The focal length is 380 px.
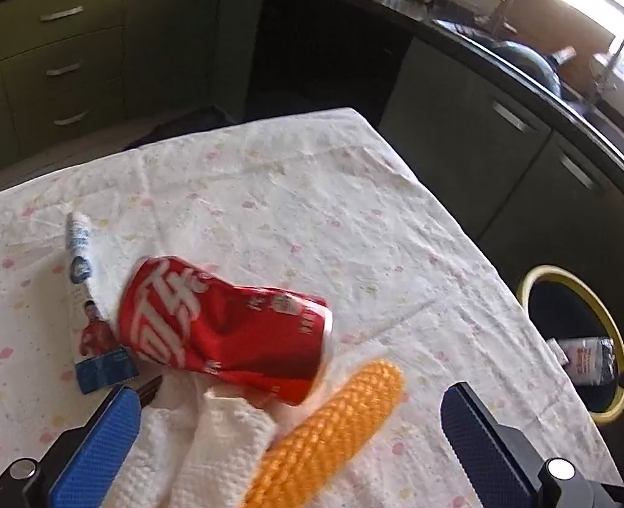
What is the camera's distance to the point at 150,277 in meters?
0.176

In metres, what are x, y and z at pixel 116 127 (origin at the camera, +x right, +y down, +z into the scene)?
(-0.797, -0.542, 1.362)

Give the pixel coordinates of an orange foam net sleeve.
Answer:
[314, 453]

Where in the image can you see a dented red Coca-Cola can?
(222, 329)

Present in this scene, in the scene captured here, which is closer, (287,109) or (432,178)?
(432,178)

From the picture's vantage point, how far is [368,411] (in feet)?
0.581

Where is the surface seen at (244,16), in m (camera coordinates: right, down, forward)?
(-0.231, -0.881, 1.186)

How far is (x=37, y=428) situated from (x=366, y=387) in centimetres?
19.7

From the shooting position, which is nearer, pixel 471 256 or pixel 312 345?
pixel 312 345

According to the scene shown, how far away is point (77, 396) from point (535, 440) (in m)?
0.338

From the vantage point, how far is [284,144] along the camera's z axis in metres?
0.365

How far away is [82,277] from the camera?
20.7 centimetres

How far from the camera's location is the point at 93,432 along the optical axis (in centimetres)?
7.2

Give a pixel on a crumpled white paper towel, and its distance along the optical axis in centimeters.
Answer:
(172, 503), 11.6 centimeters

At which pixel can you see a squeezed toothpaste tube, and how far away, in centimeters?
(89, 312), 20.0 centimeters

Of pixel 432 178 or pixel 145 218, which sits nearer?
pixel 145 218

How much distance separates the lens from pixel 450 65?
0.761 meters

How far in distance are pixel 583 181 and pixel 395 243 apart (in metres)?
0.575

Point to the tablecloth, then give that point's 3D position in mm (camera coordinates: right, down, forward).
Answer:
(302, 202), at (-8, -47, 340)

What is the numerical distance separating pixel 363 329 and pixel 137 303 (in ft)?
0.524

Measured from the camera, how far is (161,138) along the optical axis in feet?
4.889

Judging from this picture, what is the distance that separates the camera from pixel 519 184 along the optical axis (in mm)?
755
